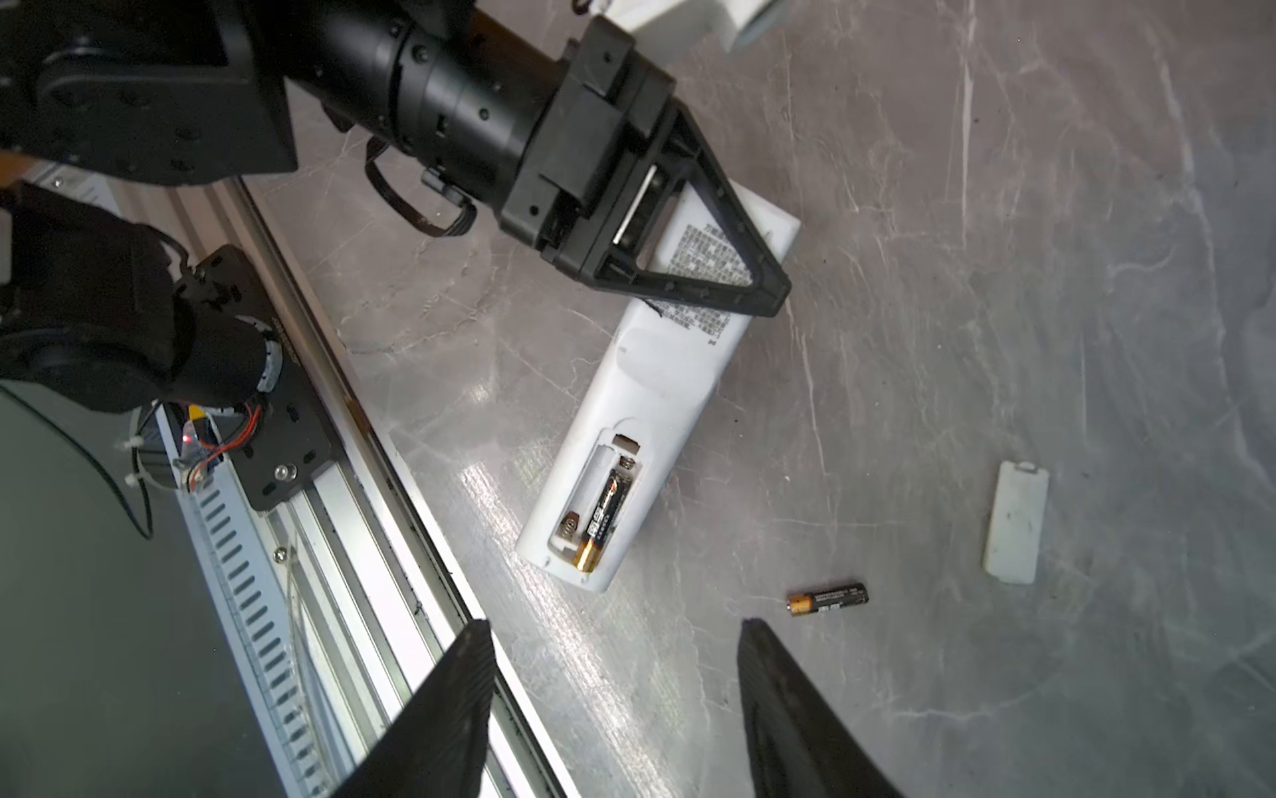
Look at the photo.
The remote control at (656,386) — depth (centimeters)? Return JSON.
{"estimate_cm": 18.9}
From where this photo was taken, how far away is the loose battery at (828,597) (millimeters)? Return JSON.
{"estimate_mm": 251}
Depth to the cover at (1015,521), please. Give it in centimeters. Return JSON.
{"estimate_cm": 24.8}
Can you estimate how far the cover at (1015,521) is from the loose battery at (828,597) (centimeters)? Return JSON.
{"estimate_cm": 11.1}
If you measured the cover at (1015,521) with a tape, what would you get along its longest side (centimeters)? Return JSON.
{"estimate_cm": 6.3}
